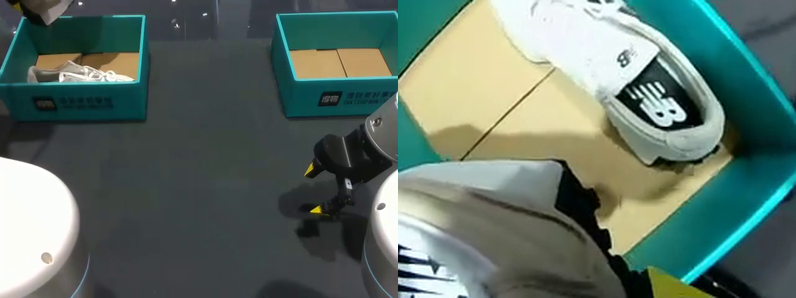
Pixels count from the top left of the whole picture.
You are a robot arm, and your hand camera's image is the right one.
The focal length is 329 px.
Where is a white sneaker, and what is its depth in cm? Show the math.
Location: (606, 67)
Edges: (577, 85), (638, 20)
Size in the image = sqrt((638 - 577)^2 + (85 - 20)^2) = 89 px
True size ≈ 7.4 cm
Depth = focal length * true size / size in the image = 329 * 7.4 / 89 = 27.4 cm
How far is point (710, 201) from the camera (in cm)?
32.0
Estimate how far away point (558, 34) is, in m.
0.258
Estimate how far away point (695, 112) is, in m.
0.308
